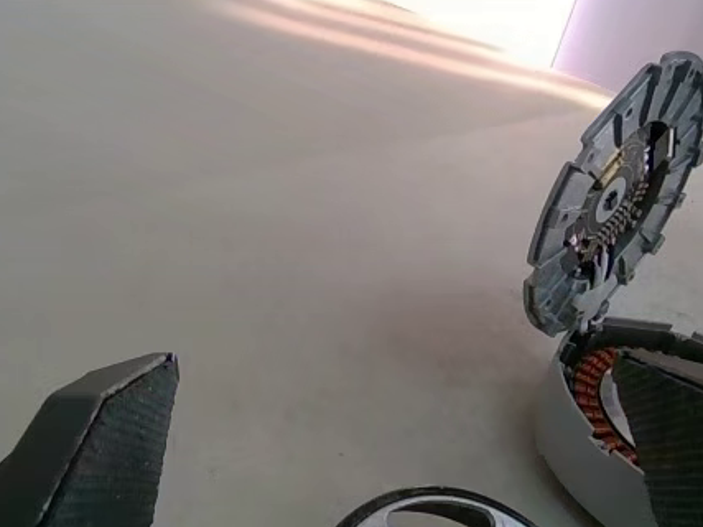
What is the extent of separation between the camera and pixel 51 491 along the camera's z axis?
60 mm

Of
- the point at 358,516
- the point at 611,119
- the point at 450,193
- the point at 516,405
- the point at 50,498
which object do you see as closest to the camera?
the point at 50,498

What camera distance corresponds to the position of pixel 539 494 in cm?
19.6

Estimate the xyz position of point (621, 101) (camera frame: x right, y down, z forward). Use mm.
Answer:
(70, -42, 174)

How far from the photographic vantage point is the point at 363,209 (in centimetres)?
33.4

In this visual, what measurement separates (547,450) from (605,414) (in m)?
0.02

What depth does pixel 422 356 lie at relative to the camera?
24.1 cm

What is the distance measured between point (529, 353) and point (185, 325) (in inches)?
5.30

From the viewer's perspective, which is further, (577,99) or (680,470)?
(577,99)

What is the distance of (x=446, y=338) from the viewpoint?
25.5 centimetres

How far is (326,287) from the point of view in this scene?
0.27 meters

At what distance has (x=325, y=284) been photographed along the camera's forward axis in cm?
26.6

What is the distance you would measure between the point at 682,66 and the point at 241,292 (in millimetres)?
162

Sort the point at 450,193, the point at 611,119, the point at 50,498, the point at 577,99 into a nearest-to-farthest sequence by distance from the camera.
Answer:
1. the point at 50,498
2. the point at 611,119
3. the point at 450,193
4. the point at 577,99

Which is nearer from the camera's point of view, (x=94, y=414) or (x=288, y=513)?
(x=94, y=414)

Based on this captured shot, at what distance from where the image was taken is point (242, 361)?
0.22 m

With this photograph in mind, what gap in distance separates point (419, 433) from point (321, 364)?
4.1 cm

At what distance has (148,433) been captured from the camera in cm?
8.9

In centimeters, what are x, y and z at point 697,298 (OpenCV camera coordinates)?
(18.3, 1.9, 34.9)

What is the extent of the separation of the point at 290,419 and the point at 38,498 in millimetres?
142

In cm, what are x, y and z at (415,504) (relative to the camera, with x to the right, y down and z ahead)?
(1.5, 5.5, 14.3)

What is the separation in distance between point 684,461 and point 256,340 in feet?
0.53

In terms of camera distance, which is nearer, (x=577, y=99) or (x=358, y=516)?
(x=358, y=516)
